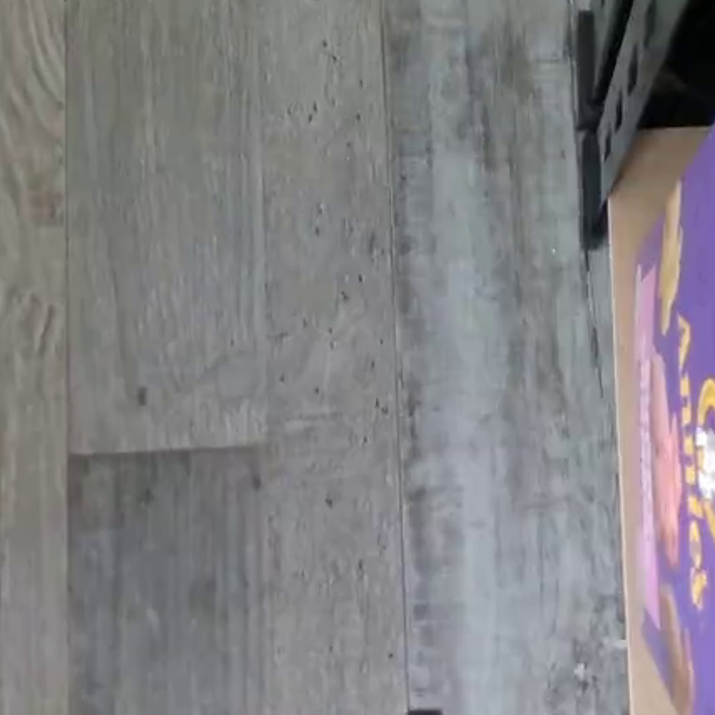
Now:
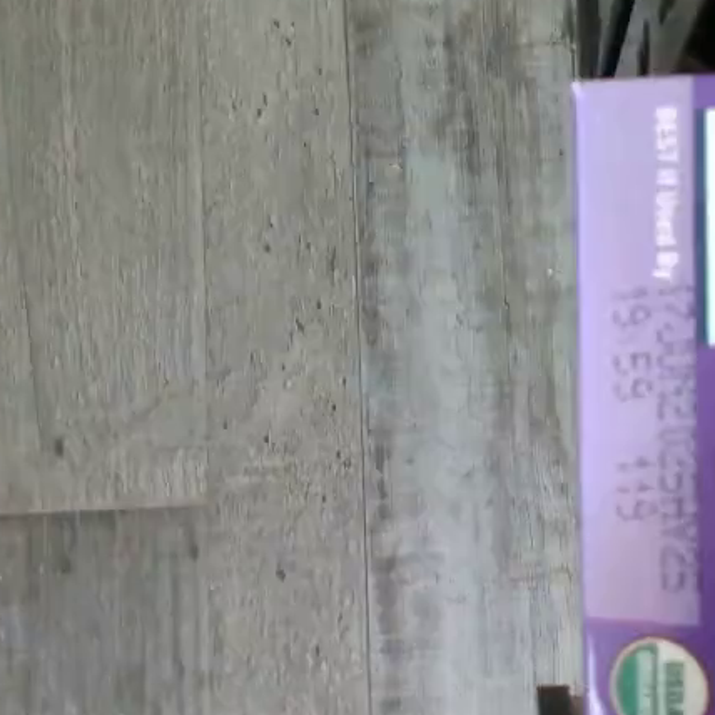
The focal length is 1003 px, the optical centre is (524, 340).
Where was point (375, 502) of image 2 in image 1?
[407, 442]
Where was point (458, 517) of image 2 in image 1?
[477, 455]
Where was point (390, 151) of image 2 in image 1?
[419, 150]
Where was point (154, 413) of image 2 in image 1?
[222, 368]
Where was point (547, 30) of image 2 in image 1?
[550, 50]
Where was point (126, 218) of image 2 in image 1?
[198, 205]
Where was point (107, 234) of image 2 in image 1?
[182, 218]
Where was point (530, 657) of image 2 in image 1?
[538, 571]
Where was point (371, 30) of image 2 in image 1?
[404, 49]
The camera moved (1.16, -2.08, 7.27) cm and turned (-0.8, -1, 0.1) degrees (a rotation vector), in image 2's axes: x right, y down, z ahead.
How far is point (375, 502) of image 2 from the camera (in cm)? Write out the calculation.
In image 1: (407, 442)
Lens distortion: small
Without the rotation = (407, 442) rotated by (0.8, 1, -0.1) degrees = (425, 428)
Disparity in y = 428 - 502 = -74 px
Pixels from centre = 428 - 340 = 88 px
Depth = (focal length · move down - pixels from centre · move ahead) / disparity = (1003 · (-2.08) - 88 · 7.27) / (-74) = (-2086.24 - 639.76) / (-74) = -2726 / (-74) = 36.8 cm
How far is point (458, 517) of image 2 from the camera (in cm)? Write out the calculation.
In image 1: (477, 455)
Lens distortion: small
Without the rotation = (477, 455) rotated by (0.8, 1, -0.1) degrees = (495, 441)
Disparity in y = 441 - 517 = -76 px
Pixels from centre = 441 - 340 = 101 px
Depth = (focal length · move down - pixels from centre · move ahead) / disparity = (1003 · (-2.08) - 101 · 7.27) / (-76) = (-2086.24 - 734.27) / (-76) = -2820.51 / (-76) = 37.1 cm
